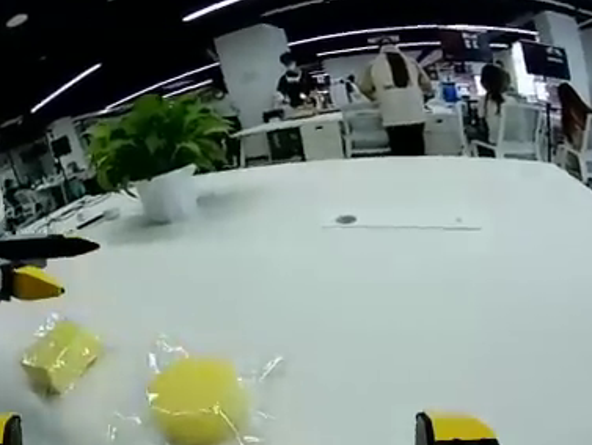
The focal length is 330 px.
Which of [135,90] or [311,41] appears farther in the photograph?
[311,41]

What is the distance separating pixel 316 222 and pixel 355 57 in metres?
6.251

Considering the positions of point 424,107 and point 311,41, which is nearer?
point 424,107

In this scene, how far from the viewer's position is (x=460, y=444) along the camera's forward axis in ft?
0.234

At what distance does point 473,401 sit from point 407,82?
2.609 metres

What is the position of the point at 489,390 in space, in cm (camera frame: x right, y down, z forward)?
(17.8, 13.1, 22.5)

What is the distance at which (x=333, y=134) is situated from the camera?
3.044 m

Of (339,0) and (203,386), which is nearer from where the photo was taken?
(203,386)

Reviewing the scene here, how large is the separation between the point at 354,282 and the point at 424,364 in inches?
6.39

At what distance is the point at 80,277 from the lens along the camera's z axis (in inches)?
22.55

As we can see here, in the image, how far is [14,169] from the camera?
4.299 metres

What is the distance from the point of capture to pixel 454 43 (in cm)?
252.7

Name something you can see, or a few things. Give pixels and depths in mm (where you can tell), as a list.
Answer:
- potted plant (157, 154)
- squarer yellow block (60, 354): 279 mm

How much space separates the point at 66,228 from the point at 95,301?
740mm

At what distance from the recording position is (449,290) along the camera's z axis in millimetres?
370

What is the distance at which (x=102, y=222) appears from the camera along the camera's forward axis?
966 millimetres

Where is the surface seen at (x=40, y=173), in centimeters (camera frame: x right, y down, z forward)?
(-446.8, -108.1, 460.7)

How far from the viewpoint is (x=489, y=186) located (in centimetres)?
70.2
